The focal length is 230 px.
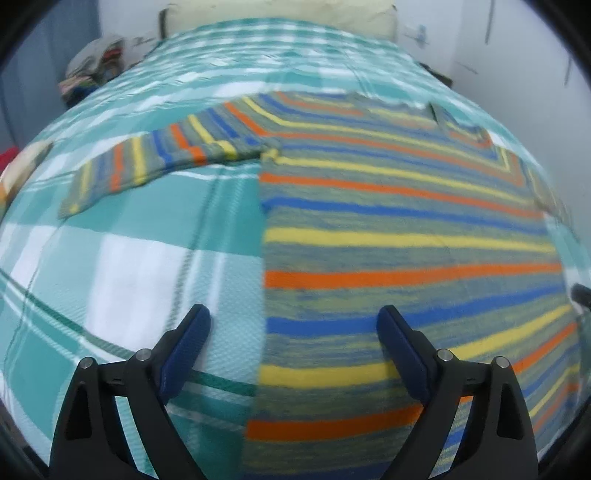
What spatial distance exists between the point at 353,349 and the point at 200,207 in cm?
13.6

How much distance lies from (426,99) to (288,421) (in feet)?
1.770

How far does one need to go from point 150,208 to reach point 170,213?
0.022 meters

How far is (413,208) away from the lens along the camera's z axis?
0.517 feet

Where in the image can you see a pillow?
[280, 14]

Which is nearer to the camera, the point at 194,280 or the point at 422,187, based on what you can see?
the point at 194,280

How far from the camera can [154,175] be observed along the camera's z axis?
176 mm

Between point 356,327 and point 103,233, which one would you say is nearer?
point 356,327

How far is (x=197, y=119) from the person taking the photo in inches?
9.25

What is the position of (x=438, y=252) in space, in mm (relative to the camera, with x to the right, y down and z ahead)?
(101, 5, 135)

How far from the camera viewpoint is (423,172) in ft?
0.618

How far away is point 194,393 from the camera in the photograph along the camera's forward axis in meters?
0.087

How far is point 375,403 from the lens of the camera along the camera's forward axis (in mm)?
85

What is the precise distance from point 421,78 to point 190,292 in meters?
0.910

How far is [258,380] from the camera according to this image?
9.3 cm

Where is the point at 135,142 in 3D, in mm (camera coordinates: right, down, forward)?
(-191, -124, 208)

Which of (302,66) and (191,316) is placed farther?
(302,66)

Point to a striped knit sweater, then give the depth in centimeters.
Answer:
[388, 229], 14.4 centimeters

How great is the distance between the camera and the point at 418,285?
12.0 cm
